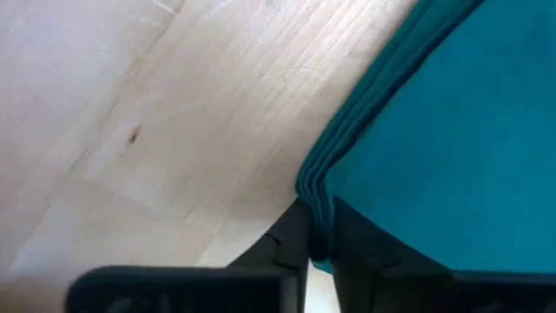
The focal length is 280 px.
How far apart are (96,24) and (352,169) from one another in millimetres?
85

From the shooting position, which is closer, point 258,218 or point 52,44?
point 52,44

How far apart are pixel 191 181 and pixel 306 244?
0.038 meters

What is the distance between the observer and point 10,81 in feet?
0.204

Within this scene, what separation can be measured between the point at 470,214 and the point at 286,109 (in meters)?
0.094

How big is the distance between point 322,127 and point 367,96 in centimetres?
1.8

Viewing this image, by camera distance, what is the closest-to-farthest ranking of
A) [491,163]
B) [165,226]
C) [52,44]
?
1. [52,44]
2. [165,226]
3. [491,163]

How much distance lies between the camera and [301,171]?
9.8cm

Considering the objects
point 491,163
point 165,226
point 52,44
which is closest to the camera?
point 52,44

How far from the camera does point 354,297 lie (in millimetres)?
66

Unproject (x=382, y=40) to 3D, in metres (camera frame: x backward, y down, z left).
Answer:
(-0.090, -0.039, -0.033)

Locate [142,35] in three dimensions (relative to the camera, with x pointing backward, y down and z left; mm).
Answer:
(-68, -30, 33)

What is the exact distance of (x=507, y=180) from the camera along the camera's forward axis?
0.115m

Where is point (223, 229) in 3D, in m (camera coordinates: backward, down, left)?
(-0.094, 0.023, 0.019)

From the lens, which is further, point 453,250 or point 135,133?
point 453,250

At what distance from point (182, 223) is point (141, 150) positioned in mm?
27

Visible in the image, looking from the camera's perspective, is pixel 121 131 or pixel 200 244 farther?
pixel 200 244

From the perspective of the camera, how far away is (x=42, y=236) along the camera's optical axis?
75 millimetres

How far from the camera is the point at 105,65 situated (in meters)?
0.067

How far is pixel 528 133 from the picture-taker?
0.108 m

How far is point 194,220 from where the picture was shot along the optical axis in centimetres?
9.0

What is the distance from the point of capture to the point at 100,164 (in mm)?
74

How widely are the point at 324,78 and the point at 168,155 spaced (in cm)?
5.2
